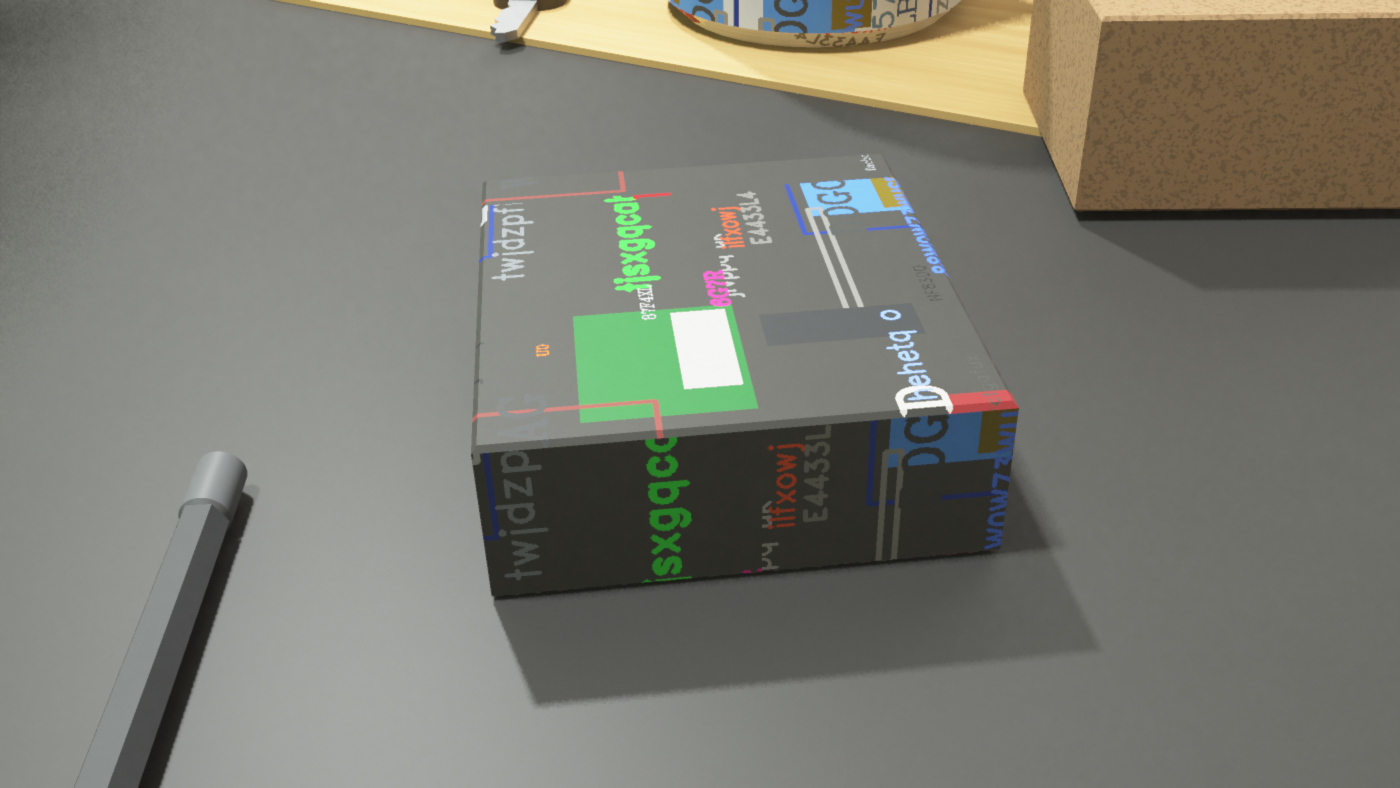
From where this photo was taken, how far away is the box at (725, 378)? (Unit: centimeters) Approximately 19.3 centimetres.
Which has the larger distance to the camera, pixel (1180, 283) or pixel (51, 5)? I'd go with pixel (51, 5).
What's the camera's distance to pixel (602, 496)? (Unit: centimeters) It's roughly 18.8 centimetres from the lens.
The box at (725, 378) and pixel (464, 471): distance? (Unit: centimeters) My estimate is 5.2 centimetres.
Is the distance from the camera to pixel (910, 16) greater than the distance to pixel (715, 392)? Return a boolean. true
Given 8 centimetres, is pixel (799, 588) nearer the camera than that? Return a boolean. false
